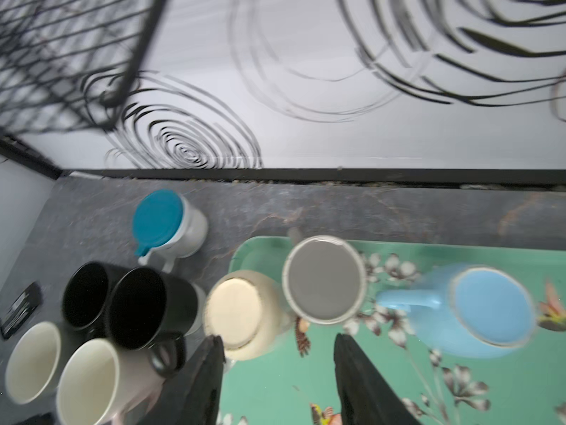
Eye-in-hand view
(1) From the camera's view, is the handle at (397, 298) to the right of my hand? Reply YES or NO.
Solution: YES
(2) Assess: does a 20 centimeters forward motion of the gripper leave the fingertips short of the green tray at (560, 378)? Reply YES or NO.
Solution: NO
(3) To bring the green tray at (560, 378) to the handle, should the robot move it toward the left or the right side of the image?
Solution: left
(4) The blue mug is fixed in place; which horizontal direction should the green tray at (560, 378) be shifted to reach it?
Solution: left
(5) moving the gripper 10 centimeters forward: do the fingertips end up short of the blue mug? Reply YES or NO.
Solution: NO
